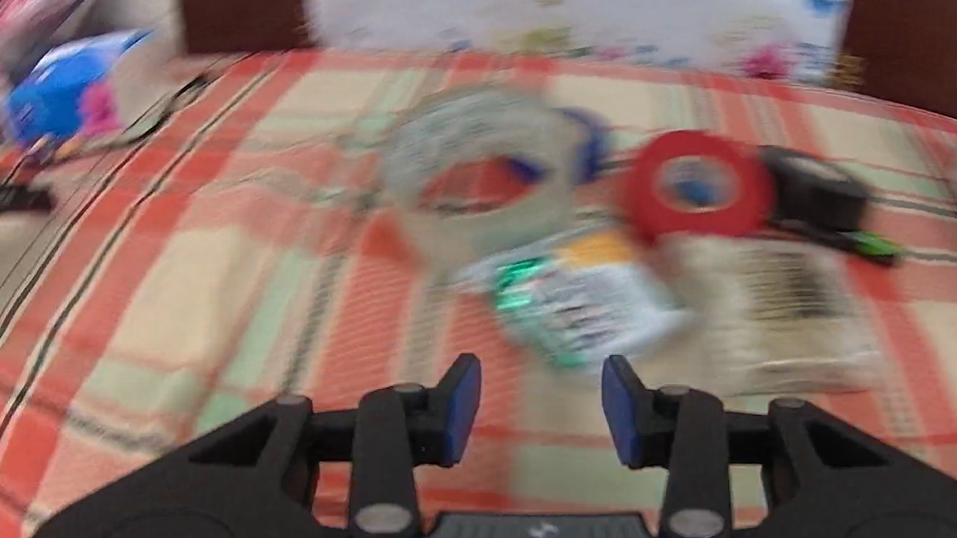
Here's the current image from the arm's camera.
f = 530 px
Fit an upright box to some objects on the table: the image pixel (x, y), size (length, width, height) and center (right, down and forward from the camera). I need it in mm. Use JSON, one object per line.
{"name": "clear plastic packet", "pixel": [582, 296], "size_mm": [62, 61, 27], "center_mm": [35, 14, 196]}

